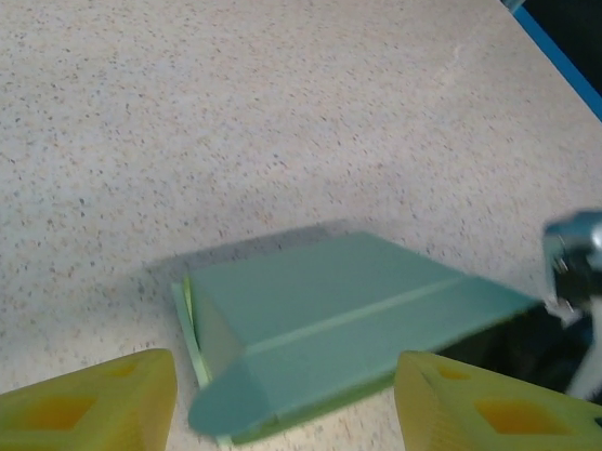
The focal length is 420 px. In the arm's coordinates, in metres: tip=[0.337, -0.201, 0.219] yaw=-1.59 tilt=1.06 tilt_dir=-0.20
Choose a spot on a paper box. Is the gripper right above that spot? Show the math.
Paper box: pixel (334, 320)
Spot straight below the gripper: (217, 417)
Gap right in the image ≈ 0.055 m
Gap up in the image ≈ 0.047 m
Image right, in the arm's axes = (cos(yaw), sin(yaw)) = (cos(-1.59), sin(-1.59)) = (-0.019, -1.000)
Image up, in the arm's axes = (-sin(yaw), cos(yaw)) = (1.000, -0.019)
Move = gap right × image right + gap up × image up = 0.055 × (-0.019, -1.000) + 0.047 × (1.000, -0.019) = (0.046, -0.056) m
Goal = tip + move = (0.337, -0.201) + (0.046, -0.056) = (0.383, -0.257) m
Length of the move = √(0.046² + (-0.056)²) = 0.072 m
Lined up (within 0.02 m)? 0.072 ≥ 0.02, so no
